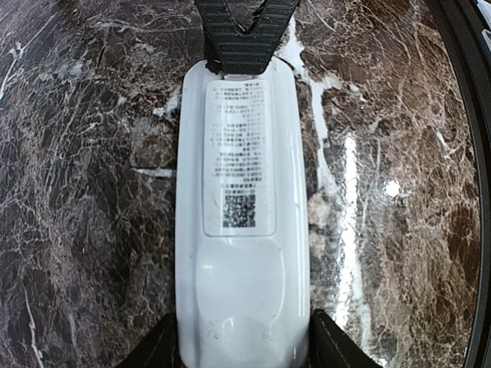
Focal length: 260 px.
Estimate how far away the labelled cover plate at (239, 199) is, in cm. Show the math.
Physical span ≈ 2.3 cm
Edges: (203, 159), (272, 157)
Span in the image = √((272 − 203)² + (159 − 157)²) = 69 px
Depth = focal length × physical span ÷ span in the image = 260 × 2.3 ÷ 69 = 8.7 cm
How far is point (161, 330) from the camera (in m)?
0.076
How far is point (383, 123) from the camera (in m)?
0.114
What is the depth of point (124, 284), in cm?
10.3
